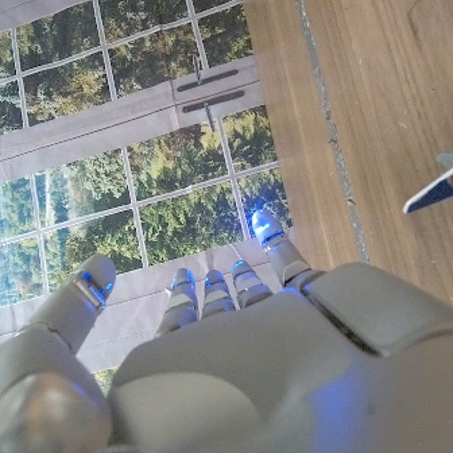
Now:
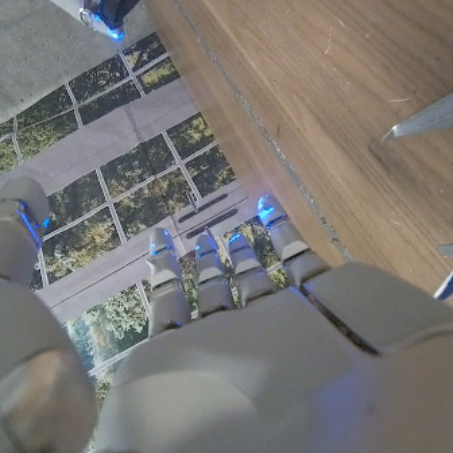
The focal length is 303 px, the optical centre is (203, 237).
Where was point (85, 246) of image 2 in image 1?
[71, 93]
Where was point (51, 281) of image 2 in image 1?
[32, 123]
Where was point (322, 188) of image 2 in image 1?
[338, 72]
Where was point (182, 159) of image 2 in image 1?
[196, 13]
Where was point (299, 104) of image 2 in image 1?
out of view
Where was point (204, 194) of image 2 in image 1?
[212, 64]
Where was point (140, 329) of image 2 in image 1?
[119, 195]
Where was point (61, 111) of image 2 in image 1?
out of view
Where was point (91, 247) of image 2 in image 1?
[77, 96]
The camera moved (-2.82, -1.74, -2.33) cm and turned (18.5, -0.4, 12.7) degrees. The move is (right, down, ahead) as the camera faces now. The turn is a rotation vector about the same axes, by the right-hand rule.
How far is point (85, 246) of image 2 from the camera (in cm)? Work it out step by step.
Same point in image 1: (71, 93)
Lens distortion: small, but non-square pixels can throw off triangulation
Estimated depth ≈ 69.9 cm
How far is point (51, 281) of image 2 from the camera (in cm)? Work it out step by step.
Same point in image 1: (32, 123)
Lens distortion: small, but non-square pixels can throw off triangulation
Estimated depth ≈ 67.8 cm
